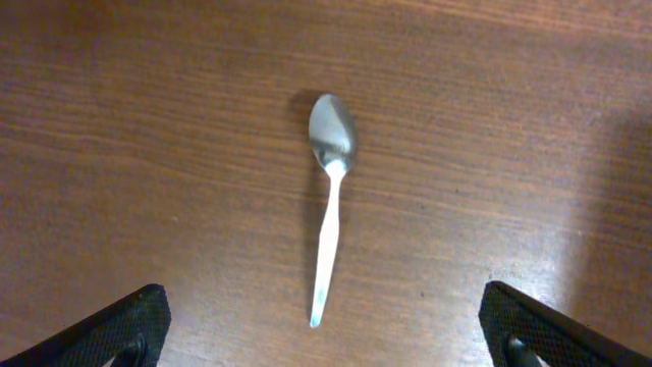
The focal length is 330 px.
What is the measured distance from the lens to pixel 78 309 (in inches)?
8.58

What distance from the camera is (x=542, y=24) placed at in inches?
6.34

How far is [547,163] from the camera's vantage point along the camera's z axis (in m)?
0.17

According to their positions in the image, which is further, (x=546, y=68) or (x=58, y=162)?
(x=58, y=162)

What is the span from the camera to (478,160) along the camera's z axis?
176 millimetres

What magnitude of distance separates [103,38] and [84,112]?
1.72 inches

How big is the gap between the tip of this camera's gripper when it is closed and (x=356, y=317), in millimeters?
119

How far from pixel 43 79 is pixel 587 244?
1.051ft

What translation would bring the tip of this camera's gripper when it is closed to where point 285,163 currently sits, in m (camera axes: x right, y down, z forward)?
(-0.022, -0.045, 0.091)

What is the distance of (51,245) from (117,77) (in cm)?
11.8

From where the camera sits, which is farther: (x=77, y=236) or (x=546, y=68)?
(x=77, y=236)

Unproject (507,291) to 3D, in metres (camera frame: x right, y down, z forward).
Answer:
(0.046, 0.027, 0.084)

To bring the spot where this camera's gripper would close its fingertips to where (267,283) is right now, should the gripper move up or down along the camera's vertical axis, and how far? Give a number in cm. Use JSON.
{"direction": "down", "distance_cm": 2.7}

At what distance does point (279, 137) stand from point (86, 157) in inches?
4.64

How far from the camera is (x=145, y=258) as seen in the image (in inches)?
8.11

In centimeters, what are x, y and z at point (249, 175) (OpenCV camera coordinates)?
(-4.4, -0.5, 18.9)

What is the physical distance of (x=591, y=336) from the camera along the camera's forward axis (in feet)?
0.20

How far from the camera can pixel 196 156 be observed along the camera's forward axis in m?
0.19

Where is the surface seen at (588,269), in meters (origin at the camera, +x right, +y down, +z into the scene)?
(0.147, 0.048, 0.185)

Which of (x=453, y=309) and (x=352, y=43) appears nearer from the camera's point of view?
(x=352, y=43)

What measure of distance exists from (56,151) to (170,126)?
0.243 feet

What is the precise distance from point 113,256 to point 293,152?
135 mm

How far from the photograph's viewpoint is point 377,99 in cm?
17.5

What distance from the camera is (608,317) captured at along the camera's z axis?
190mm

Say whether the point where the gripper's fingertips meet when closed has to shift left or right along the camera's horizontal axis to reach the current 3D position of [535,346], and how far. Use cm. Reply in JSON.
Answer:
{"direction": "right", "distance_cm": 4.7}
